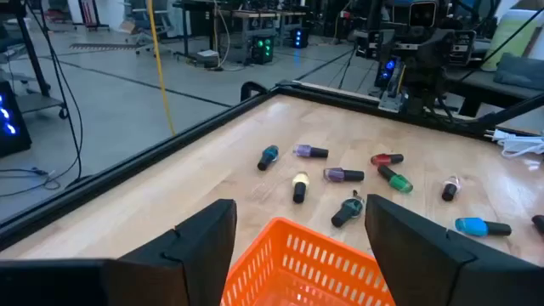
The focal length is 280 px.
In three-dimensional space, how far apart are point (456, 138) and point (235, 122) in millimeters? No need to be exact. Around 508 mm.
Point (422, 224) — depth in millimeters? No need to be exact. Around 78 mm.
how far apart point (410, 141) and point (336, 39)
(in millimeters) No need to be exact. Around 5956 mm.
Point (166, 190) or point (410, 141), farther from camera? Point (410, 141).
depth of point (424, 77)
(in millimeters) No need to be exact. Around 633 mm.
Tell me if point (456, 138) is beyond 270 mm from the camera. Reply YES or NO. YES.
